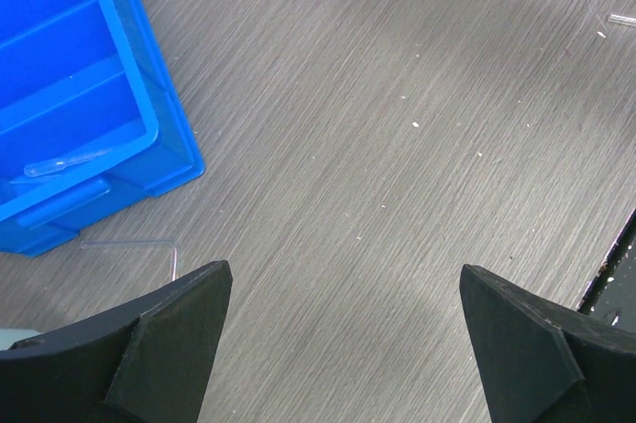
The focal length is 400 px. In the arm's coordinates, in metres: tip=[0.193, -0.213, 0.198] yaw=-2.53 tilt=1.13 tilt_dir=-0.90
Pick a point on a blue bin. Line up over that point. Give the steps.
Blue bin: pixel (52, 81)
Where the gripper would land: (376, 299)
Offset right in the image ≈ -0.327 m
Offset up in the image ≈ 0.221 m
Image right, in the arm's axes = (cos(yaw), sin(yaw)) = (cos(-2.53), sin(-2.53)) = (-0.819, -0.574)
Image up, in the arm's axes = (-sin(yaw), cos(yaw)) = (0.574, -0.819)
Move = offset right × image right + offset up × image up = -0.327 × (-0.819, -0.574) + 0.221 × (0.574, -0.819) = (0.395, 0.007) m
New position = tip + move = (0.193, -0.213) + (0.395, 0.007) = (0.588, -0.206) m
Length of the move = √(0.395² + 0.007²) = 0.395 m
Lined up before moving (within 0.02 m)? 0.395 ≥ 0.02, so no
